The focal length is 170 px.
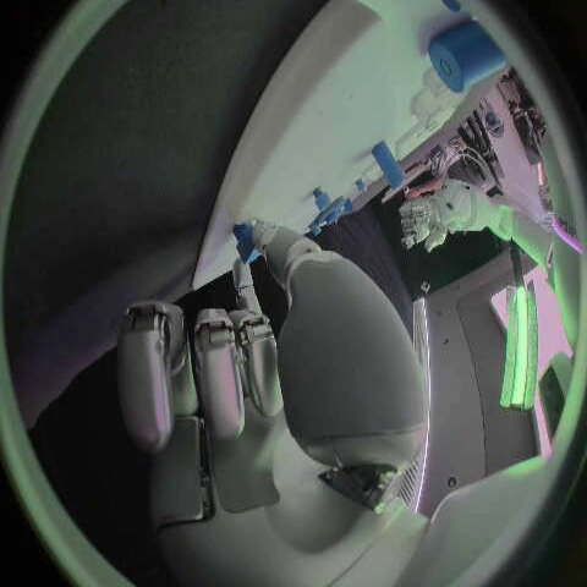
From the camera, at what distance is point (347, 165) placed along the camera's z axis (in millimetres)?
123

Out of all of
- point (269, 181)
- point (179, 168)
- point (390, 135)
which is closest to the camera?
point (179, 168)

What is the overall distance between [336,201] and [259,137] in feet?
0.765

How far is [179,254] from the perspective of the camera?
0.107 metres

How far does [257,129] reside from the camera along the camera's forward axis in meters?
0.057

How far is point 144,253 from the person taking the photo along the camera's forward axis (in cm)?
7.7

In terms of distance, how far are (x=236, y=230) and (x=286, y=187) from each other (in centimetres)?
4.6

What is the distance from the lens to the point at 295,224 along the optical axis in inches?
9.24

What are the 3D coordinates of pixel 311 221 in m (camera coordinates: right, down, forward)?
(0.040, -0.103, 0.288)

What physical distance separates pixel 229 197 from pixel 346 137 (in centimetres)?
7.8

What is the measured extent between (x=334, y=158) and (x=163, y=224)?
0.114 metres

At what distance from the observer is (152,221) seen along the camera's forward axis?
0.066 metres

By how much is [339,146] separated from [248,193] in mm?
63

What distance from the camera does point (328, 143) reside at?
0.259 ft

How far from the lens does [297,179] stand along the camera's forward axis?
96 mm

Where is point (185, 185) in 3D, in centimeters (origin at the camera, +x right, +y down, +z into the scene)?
(-5.2, -4.3, 6.6)

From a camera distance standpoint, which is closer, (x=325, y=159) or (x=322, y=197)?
(x=325, y=159)

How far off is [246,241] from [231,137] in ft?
0.197

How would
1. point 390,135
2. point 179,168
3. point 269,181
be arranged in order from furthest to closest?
point 390,135
point 269,181
point 179,168

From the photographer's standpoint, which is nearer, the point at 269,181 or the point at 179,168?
the point at 179,168

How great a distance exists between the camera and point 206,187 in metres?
0.077

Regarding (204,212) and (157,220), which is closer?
(157,220)

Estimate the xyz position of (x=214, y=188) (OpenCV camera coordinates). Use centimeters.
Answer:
(-4.3, -4.8, 8.2)
